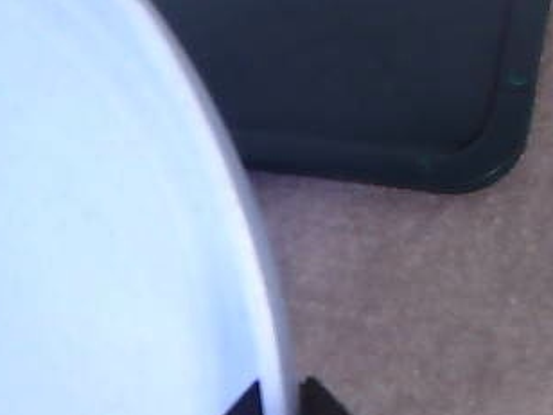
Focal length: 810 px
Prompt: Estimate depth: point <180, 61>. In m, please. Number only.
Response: 0.110

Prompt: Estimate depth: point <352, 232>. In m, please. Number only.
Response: 0.274

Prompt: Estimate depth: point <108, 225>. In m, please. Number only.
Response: 0.147

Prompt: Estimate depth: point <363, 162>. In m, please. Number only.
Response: 0.275

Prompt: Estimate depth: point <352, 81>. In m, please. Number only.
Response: 0.287

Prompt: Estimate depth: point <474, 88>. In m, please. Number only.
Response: 0.271

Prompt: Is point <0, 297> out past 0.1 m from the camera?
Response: yes

